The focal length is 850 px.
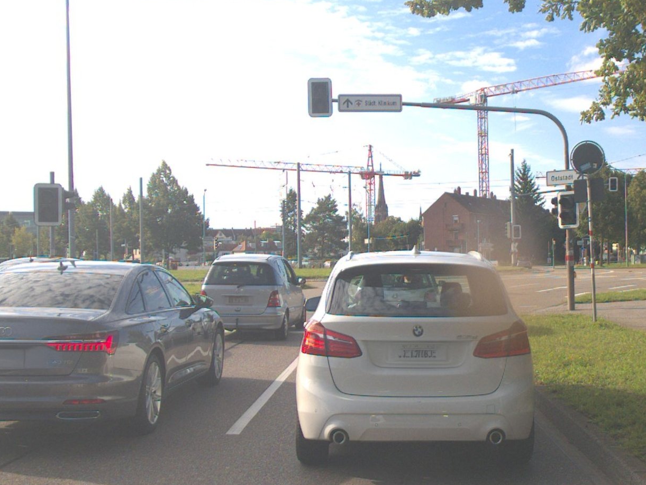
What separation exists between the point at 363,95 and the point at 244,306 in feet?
32.2

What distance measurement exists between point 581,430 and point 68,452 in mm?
3855

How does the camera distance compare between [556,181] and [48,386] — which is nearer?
[48,386]

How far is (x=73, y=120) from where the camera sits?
2776 cm

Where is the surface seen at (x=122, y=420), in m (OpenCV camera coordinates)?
(-1.55, 1.32, 6.79)

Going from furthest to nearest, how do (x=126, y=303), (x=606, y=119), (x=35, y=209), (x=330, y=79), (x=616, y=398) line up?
(x=330, y=79) → (x=35, y=209) → (x=606, y=119) → (x=616, y=398) → (x=126, y=303)

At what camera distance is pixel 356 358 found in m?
5.84

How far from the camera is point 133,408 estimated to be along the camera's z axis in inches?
277

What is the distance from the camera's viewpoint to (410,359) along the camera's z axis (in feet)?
19.2

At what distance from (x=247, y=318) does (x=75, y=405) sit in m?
8.86

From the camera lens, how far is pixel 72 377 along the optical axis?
21.7 feet

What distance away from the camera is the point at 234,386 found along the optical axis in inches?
405

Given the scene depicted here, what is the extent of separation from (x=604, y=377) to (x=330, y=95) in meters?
15.3

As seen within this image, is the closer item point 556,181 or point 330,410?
point 330,410

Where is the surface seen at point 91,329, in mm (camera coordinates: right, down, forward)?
(-1800, 647, 6866)

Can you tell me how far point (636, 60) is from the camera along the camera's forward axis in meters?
9.69

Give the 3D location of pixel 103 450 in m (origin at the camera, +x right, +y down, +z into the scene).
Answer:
(-1.72, 1.57, 6.91)

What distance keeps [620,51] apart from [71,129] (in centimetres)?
2115

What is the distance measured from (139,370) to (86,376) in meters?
0.51

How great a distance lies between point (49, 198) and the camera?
21.7m

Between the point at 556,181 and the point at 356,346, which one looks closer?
the point at 356,346

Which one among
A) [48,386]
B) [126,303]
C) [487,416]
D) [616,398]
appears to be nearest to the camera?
[487,416]

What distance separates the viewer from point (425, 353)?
5.89m
